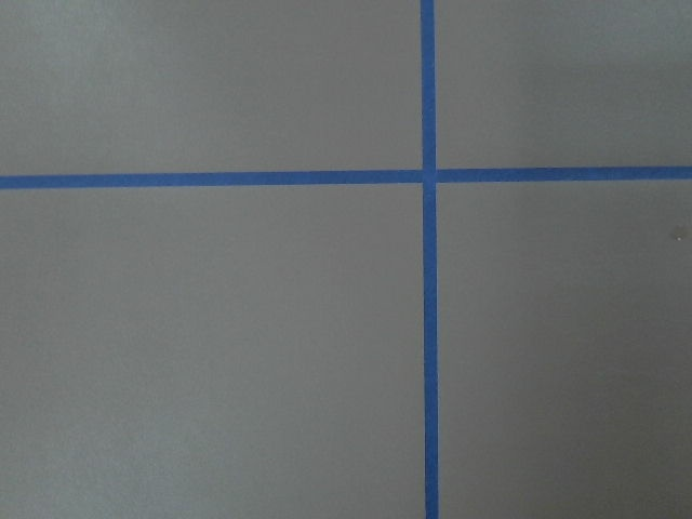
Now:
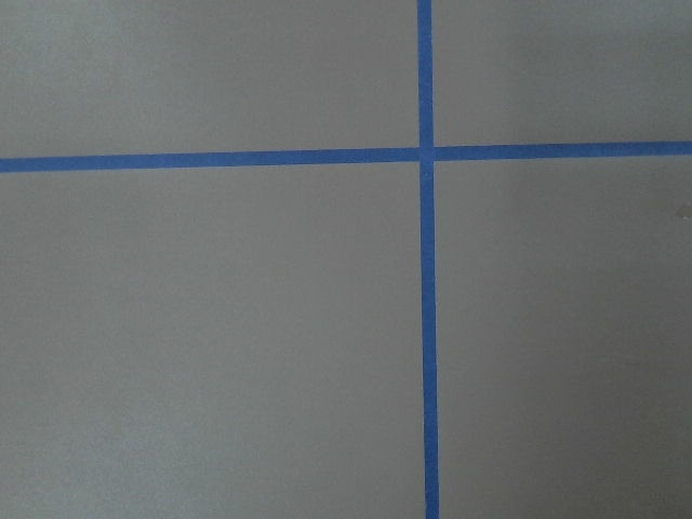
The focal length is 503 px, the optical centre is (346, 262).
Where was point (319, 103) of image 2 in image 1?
[327, 126]
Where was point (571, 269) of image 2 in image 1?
[567, 288]
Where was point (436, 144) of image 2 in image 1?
[438, 166]
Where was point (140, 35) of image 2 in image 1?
[157, 59]
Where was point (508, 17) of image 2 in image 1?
[509, 47]
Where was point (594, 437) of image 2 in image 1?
[588, 451]
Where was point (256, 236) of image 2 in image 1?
[265, 252]
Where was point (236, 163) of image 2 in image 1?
[247, 182]
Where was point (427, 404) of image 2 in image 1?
[427, 417]
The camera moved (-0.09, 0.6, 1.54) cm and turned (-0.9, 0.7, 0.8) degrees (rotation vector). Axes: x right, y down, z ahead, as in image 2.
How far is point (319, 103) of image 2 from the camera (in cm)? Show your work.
Same point in image 1: (327, 126)
Lens distortion: small
Corrected for the turn = (327, 126) rotated by (0.9, -0.7, -0.8) degrees = (319, 118)
Shift in y = 118 - 103 = 15 px
Pixels from centre = 118 - 262 = -144 px
Depth = (focal length · move down - pixels from centre · move ahead) / shift = (503 · 0.6 - (-144) · 1.54) / 15 = (301.8 - (-221.76)) / 15 = 523.56 / 15 = 34.9 cm
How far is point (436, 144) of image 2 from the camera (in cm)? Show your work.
Same point in image 1: (438, 166)
Lens distortion: small
Corrected for the turn = (438, 166) rotated by (0.9, -0.7, -0.8) degrees = (431, 157)
Shift in y = 157 - 144 = 13 px
Pixels from centre = 157 - 262 = -105 px
Depth = (focal length · move down - pixels from centre · move ahead) / shift = (503 · 0.6 - (-105) · 1.54) / 13 = (301.8 - (-161.7)) / 13 = 463.5 / 13 = 35.7 cm
